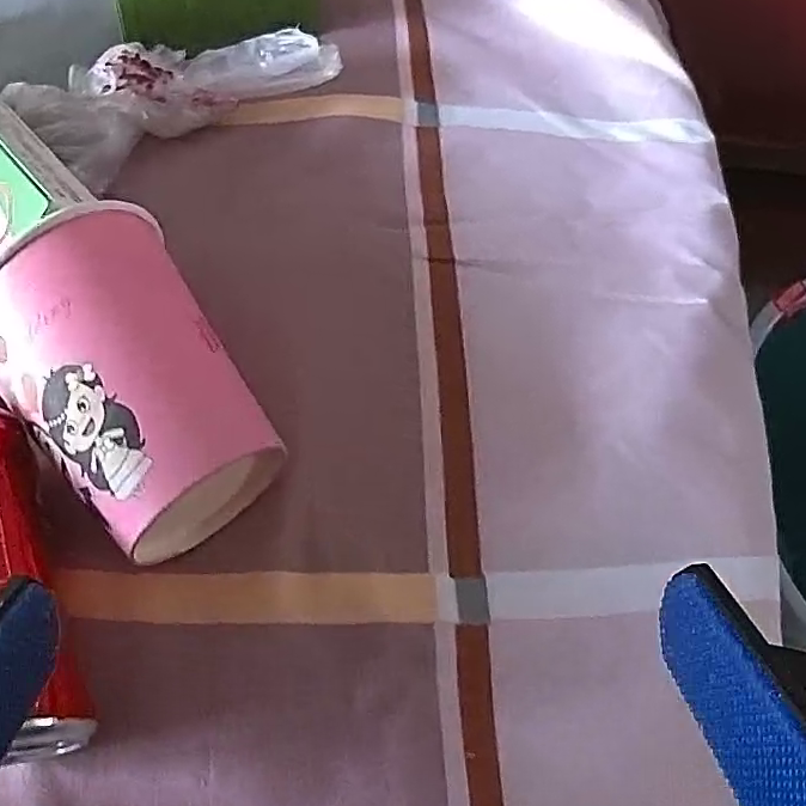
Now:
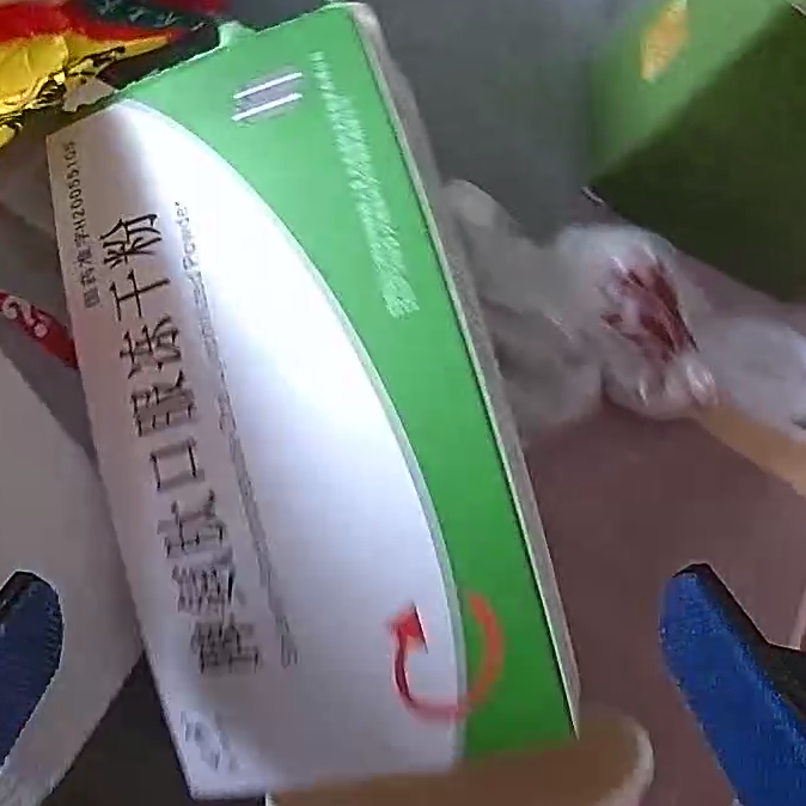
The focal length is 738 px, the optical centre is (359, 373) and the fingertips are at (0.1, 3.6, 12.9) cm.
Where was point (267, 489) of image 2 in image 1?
out of view
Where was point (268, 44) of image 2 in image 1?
out of view
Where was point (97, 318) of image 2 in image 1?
out of view
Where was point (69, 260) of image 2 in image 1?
out of view
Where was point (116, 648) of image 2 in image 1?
out of view
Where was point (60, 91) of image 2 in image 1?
out of view
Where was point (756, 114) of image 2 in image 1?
out of view
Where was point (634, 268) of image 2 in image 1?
[108, 60]
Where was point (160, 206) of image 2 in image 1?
out of view
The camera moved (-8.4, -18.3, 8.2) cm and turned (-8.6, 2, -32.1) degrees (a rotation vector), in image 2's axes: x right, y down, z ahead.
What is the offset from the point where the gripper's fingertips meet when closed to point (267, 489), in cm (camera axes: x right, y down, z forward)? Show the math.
In image 1: out of view, so can't triangulate
Estimated depth ~ 12.4 cm
Right of the camera = (x - centre x) * depth / focal length = (267 - 359) * 12.4 / 738 = -1.5 cm
Down from the camera = (y - centre y) * depth / focal length = (489 - 373) * 12.4 / 738 = 1.9 cm
Offset = (right, down, depth) - fingertips = (-1.5, 1.9, 12.4) - (0.1, 3.6, 12.9) = (-1.6, -1.7, -0.5) cm
Would closing now pinch that exact spot? maybe
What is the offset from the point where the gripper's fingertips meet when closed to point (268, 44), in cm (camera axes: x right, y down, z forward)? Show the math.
In image 1: out of view, so can't triangulate
Estimated depth ~ 13.8 cm
Right of the camera ~ -1.8 cm
Down from the camera ~ -6.6 cm
Offset = (right, down, depth) - fingertips = (-1.8, -6.6, 13.8) - (0.1, 3.6, 12.9) = (-1.9, -10.2, 0.9) cm
Would closing now pinch that exact spot? no
